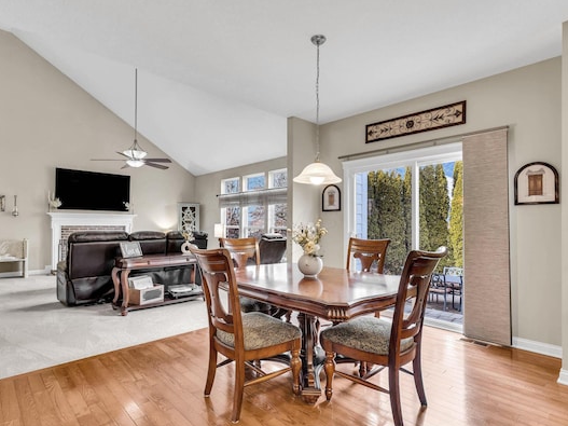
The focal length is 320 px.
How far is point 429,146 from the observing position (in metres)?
3.77

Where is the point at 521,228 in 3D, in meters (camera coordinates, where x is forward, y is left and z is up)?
(3.12, -2.22, -0.14)

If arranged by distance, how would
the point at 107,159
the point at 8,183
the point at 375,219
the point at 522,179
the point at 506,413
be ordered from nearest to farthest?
the point at 506,413 < the point at 522,179 < the point at 375,219 < the point at 8,183 < the point at 107,159

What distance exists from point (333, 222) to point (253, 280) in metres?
2.61

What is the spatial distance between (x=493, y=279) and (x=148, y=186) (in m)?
8.24

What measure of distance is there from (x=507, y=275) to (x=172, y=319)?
360 centimetres

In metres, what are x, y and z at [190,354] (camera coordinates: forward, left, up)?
(2.80, 0.84, -1.26)

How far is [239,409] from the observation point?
184 cm

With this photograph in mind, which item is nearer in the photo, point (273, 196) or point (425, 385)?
point (425, 385)

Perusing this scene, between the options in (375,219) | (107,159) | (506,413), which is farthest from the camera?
(107,159)

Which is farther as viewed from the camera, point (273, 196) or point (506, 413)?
point (273, 196)

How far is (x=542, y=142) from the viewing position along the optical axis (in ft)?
9.96

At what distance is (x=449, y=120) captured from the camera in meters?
3.62

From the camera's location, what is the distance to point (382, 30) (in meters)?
2.60

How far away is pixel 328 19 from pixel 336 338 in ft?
7.51

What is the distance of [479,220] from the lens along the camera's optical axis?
11.0 feet

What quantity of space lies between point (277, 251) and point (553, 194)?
3218mm

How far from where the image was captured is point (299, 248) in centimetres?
466

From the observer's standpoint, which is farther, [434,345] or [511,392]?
[434,345]

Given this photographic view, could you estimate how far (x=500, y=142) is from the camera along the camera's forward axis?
3232mm

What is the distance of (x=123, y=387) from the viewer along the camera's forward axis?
7.19 feet

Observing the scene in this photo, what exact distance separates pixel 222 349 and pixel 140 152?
4.66m

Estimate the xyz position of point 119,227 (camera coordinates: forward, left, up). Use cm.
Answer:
(806, 427, -36)
